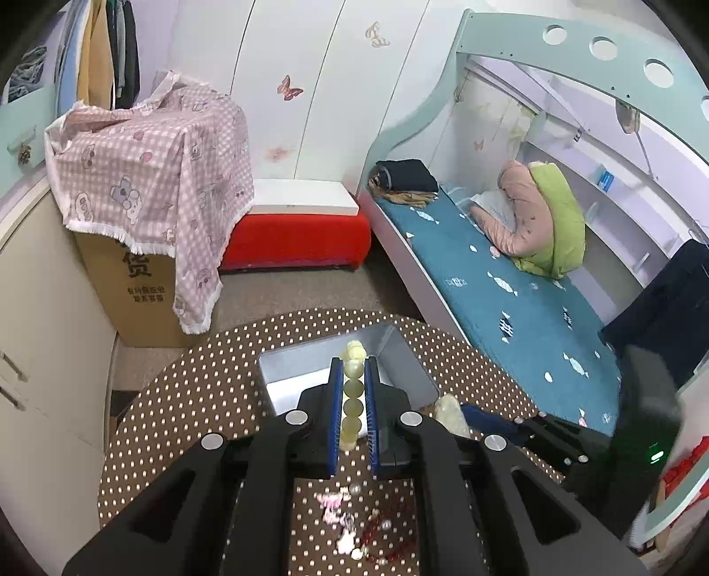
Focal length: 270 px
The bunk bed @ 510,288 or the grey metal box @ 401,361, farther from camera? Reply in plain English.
Looks like the bunk bed.

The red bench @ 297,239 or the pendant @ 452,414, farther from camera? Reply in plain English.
Looks like the red bench.

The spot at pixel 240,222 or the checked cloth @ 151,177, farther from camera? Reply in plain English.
Looks like the spot at pixel 240,222.

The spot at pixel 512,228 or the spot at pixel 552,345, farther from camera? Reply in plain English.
Looks like the spot at pixel 512,228.

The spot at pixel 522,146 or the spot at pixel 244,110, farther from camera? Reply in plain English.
Looks like the spot at pixel 522,146.

